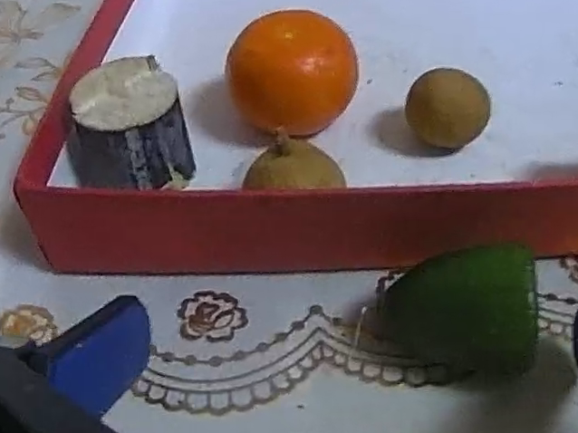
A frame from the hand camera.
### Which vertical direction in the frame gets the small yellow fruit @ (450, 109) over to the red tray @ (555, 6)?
up

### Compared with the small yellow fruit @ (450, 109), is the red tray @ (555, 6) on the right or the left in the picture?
right

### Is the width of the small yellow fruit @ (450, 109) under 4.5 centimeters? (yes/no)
yes

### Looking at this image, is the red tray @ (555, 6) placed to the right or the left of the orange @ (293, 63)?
right

